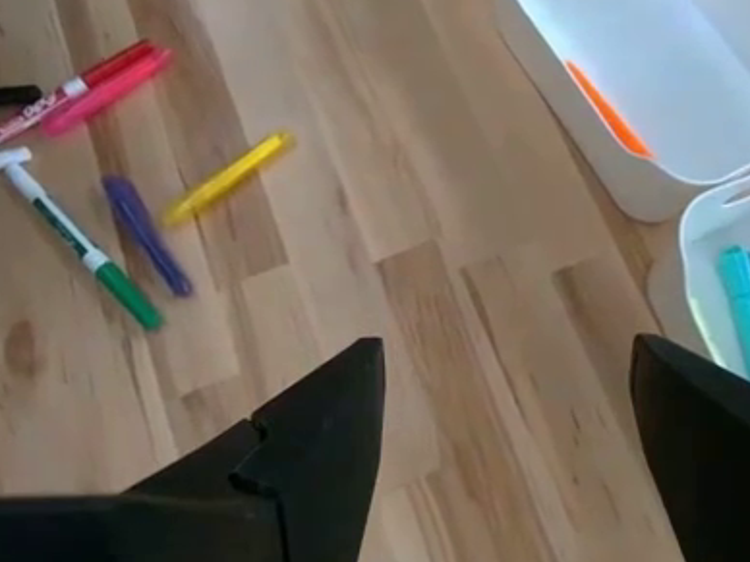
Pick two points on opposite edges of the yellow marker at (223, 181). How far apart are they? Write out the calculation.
Physical size ~ 8.7 cm
Endpoints: (165, 223), (288, 135)
Size in the image = sqrt((288 - 165)**2 + (223 - 135)**2) = 151 px
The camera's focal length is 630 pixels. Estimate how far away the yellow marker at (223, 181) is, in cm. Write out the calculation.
Depth = focal length * physical size / size in the image = 630 * 8.7 / 151 = 36.3 cm
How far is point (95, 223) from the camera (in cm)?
36.3
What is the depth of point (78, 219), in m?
0.36
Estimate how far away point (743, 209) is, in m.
0.34
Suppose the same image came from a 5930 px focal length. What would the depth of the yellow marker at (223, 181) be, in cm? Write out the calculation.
Depth = focal length * physical size / size in the image = 5930 * 8.7 / 151 = 341.7 cm
